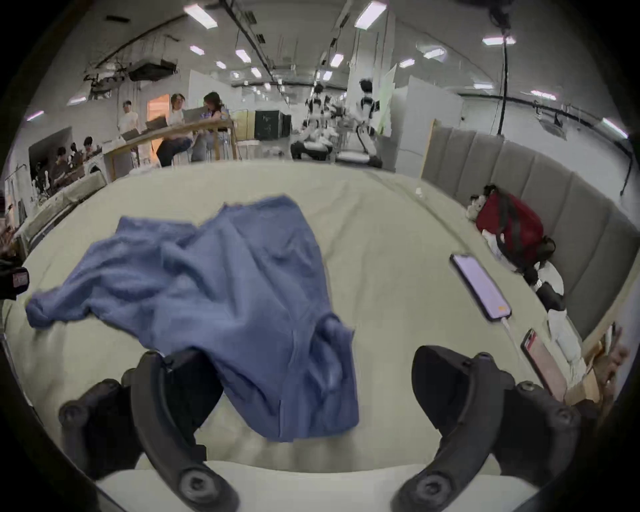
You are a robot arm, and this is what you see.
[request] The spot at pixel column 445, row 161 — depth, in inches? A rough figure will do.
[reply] Around 29 in.
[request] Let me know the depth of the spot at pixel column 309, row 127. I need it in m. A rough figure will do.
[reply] Depth: 3.00 m.
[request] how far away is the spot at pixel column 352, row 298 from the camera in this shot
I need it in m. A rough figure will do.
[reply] Estimated at 0.23 m.
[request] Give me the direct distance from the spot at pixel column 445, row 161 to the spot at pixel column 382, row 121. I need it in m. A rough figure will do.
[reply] That's roughly 2.74 m.
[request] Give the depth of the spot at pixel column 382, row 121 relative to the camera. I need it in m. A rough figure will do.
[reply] Roughly 2.65 m from the viewpoint.
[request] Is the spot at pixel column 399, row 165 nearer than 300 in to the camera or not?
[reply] yes
